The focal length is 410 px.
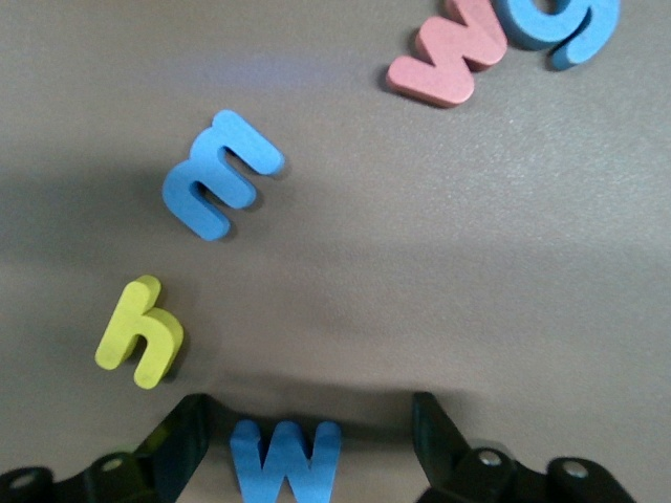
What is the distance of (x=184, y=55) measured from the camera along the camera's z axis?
0.417 ft

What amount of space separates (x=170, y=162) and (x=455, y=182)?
0.093 meters

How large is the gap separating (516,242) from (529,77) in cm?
5.2

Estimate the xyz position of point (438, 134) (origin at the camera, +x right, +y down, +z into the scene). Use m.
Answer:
(0.032, -0.038, 0.129)

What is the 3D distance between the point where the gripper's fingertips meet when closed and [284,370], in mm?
28

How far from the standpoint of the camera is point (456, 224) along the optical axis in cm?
13.4

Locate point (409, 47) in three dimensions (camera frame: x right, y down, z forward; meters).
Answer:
(0.022, -0.063, 0.124)

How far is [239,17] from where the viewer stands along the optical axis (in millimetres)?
125

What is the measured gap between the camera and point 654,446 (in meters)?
0.145

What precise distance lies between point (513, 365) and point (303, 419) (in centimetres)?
7.7

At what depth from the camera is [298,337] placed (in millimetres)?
142

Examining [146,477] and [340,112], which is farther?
[340,112]

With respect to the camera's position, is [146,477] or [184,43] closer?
[146,477]

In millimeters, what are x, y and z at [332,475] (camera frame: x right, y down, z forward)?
(-2, 78, 142)

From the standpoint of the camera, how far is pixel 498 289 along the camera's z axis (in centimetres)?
13.7

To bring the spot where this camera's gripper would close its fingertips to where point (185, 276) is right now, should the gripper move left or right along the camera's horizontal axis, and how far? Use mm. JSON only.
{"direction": "left", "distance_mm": 42}

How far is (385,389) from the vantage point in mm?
144

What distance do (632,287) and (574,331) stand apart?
24 mm

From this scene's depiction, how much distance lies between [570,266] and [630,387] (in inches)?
1.97

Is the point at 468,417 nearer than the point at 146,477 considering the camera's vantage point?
No

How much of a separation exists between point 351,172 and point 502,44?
57mm

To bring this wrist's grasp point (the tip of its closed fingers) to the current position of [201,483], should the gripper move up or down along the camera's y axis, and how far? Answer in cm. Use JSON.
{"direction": "down", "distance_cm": 2.8}

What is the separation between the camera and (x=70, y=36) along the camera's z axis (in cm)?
12.7

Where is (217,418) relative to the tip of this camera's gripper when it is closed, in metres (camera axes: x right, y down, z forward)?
(-0.033, 0.001, -0.016)

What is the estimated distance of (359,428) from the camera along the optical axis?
0.147 m
